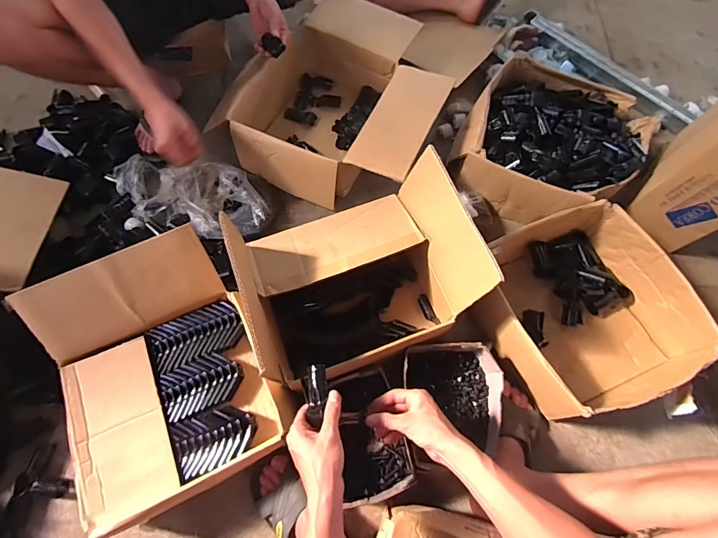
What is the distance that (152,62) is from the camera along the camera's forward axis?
0.967 metres

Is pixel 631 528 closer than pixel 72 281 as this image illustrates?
Yes

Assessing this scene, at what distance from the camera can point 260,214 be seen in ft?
2.870

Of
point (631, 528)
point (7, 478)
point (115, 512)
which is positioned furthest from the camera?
point (7, 478)

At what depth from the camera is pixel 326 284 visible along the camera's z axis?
879mm

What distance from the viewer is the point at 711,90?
1042 millimetres

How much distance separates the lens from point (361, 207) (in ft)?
2.513

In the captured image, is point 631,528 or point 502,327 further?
point 502,327

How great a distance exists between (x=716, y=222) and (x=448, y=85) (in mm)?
577

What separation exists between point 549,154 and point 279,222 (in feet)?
1.997

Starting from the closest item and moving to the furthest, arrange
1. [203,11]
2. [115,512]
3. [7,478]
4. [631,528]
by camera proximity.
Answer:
1. [631,528]
2. [115,512]
3. [7,478]
4. [203,11]

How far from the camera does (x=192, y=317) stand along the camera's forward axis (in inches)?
28.50

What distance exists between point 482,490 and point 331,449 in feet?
0.624

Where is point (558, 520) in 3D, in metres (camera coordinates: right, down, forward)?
(0.216, 0.273, 0.429)

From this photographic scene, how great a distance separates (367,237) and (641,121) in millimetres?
703

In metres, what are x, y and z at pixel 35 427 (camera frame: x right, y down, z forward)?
(-0.598, 0.294, 0.724)

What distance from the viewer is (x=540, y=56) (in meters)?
1.032

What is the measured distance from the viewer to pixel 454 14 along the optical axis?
104.7 centimetres

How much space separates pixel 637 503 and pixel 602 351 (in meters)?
0.363

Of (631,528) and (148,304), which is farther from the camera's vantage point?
(148,304)

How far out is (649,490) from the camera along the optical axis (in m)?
0.468

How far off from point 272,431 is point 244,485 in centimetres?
12.6

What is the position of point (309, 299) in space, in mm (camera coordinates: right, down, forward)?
(-108, 67, 858)
